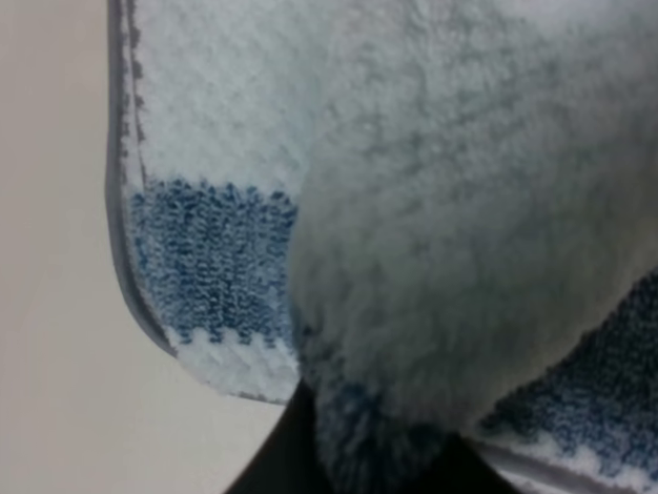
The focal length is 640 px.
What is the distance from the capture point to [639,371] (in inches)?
6.29

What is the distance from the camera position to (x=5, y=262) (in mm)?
258

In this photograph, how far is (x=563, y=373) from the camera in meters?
0.162

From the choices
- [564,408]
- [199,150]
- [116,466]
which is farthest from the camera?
[116,466]

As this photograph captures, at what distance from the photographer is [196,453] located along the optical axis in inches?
9.59

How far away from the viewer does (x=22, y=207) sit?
24.6cm

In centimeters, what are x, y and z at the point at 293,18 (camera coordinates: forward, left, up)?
(17.9, 1.0, 6.4)

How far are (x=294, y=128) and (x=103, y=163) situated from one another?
0.079 meters

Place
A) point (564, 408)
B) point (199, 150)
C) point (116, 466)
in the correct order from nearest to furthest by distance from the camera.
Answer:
point (564, 408), point (199, 150), point (116, 466)

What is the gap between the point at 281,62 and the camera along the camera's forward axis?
184 mm

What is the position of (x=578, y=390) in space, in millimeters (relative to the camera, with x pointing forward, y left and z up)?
(162, -63, -36)

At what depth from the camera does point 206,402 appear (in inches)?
9.23

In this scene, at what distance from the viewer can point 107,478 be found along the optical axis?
26.7cm

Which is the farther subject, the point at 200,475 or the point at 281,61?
the point at 200,475

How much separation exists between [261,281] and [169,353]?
0.055 meters

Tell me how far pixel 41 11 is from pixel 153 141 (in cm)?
6.3

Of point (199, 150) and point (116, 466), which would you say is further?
point (116, 466)

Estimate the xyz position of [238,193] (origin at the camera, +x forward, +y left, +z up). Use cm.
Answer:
(20.0, 2.8, 1.7)

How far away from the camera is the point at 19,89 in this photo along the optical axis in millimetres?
232

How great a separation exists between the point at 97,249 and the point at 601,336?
17.2 centimetres

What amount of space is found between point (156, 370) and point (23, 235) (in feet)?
0.245

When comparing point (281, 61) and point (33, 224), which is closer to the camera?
point (281, 61)

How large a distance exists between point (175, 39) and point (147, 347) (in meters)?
0.111
